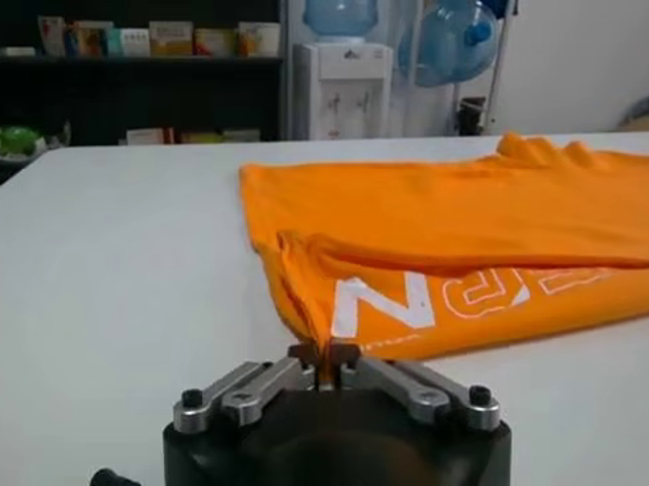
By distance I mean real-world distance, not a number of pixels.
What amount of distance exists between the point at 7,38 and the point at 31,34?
0.271 ft

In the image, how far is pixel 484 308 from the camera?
0.872 ft

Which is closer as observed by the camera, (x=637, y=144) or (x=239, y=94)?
(x=637, y=144)

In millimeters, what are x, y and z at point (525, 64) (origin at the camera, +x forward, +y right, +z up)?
(1978, 881, 787)

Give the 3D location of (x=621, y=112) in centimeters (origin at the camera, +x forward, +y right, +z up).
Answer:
(220.3, 144.0, 63.0)

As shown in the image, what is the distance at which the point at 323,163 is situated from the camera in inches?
20.98

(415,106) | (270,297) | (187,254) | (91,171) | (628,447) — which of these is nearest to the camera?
(628,447)

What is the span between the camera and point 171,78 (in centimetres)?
163.2

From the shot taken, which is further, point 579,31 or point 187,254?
point 579,31

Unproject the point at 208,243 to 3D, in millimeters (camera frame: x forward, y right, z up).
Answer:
(337, -91, -1)

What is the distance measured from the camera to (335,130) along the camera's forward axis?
1.556 meters

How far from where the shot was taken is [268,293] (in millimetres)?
277

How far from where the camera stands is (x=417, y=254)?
0.316m

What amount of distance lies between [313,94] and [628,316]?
4.336 feet

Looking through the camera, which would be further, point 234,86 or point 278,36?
point 234,86

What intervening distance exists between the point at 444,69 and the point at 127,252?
1.471 meters

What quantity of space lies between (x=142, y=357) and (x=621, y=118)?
2.607m

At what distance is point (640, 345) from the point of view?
24.6 centimetres

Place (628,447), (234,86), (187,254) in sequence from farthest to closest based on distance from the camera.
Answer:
1. (234,86)
2. (187,254)
3. (628,447)

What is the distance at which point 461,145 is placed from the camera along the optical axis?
24.55 inches

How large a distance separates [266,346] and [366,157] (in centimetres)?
37.5

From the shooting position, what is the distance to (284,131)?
5.747ft

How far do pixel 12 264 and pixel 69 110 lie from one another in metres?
1.593
